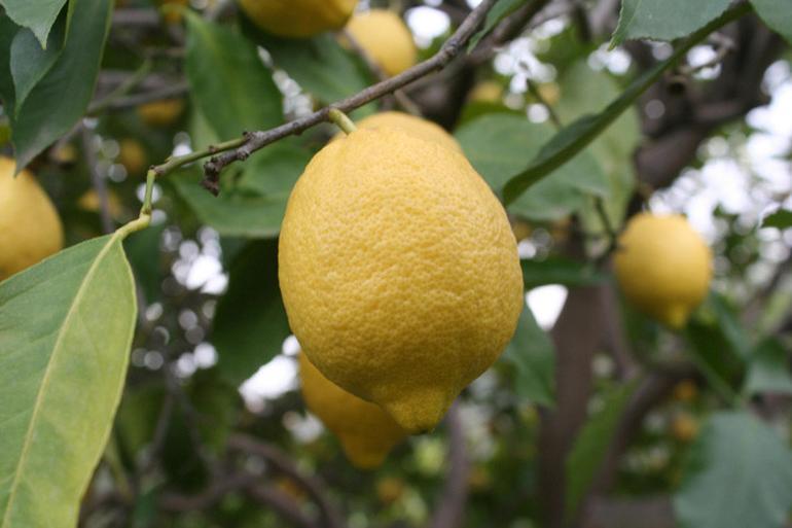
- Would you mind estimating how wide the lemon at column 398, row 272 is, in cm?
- 6.6 centimetres
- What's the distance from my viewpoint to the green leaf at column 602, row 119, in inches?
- 15.3 inches
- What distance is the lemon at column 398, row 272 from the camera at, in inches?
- 13.1 inches
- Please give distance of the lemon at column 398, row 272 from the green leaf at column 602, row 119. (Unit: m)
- 0.098 metres
